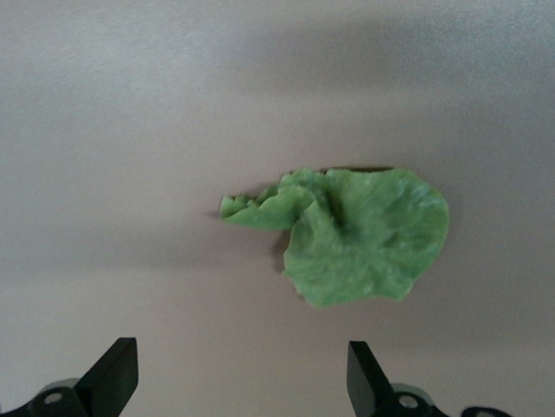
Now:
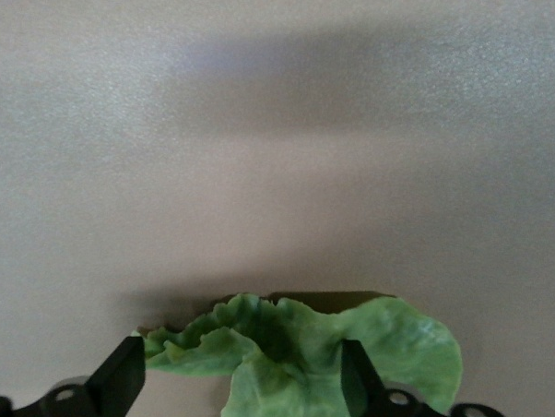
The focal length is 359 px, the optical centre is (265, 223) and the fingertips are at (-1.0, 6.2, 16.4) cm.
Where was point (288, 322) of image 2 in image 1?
[333, 185]
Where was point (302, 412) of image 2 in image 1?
[341, 249]
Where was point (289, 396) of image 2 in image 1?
[333, 235]
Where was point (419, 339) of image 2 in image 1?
[420, 200]
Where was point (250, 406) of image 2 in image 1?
[305, 243]
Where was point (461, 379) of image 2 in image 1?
[448, 230]
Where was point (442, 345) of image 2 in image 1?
[436, 205]
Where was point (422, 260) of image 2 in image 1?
[425, 145]
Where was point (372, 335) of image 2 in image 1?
[390, 197]
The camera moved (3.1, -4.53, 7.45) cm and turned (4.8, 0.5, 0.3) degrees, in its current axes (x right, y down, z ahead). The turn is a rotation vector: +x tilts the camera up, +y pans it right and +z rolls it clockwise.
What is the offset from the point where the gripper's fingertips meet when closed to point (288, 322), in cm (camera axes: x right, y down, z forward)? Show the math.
Match in image 1: (333, 185)
Lens distortion: small
Without the rotation = (333, 185) rotated by (-4.8, -0.5, -0.3) degrees = (329, 215)
Disparity in y = 215 - 322 = -107 px
Pixels from centre = 215 - 223 = -8 px
Depth = (focal length × move down - pixels from centre × move ahead) / disparity = (359 × (-4.53) - (-8) × 7.45) / (-107) = (-1626.27 - (-59.6)) / (-107) = -1566.67 / (-107) = 14.6 cm
Right of the camera = (x - centre x) × depth / focal length = (288 - 265) × 14.6 / 359 = 0.9 cm
Down from the camera = (y - centre y) × depth / focal length = (322 - 223) × 14.6 / 359 = 4.0 cm
Offset = (right, down, depth) - fingertips = (0.9, 4.0, 14.6) - (-1.0, 6.2, 16.4) = (1.9, -2.2, -1.8) cm
Would the fingertips close on that exact spot? no
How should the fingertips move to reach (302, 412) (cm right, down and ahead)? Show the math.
Match in image 1: (341, 249)
Lens distortion: small
Without the rotation = (341, 249) rotated by (-4.8, -0.5, -0.3) degrees = (339, 279)
Disparity in y = 279 - 412 = -133 px
Pixels from centre = 279 - 223 = 56 px
Depth = (focal length × move down - pixels from centre × move ahead) / disparity = (359 × (-4.53) - 56 × 7.45) / (-133) = (-1626.27 - 417.2) / (-133) = -2043.47 / (-133) = 15.4 cm
Right of the camera = (x - centre x) × depth / focal length = (302 - 265) × 15.4 / 359 = 1.6 cm
Down from the camera = (y - centre y) × depth / focal length = (412 - 223) × 15.4 / 359 = 8.1 cm
Offset = (right, down, depth) - fingertips = (1.6, 8.1, 15.4) - (-1.0, 6.2, 16.4) = (2.6, 1.9, -1.0) cm
Would the fingertips close on that exact spot? no
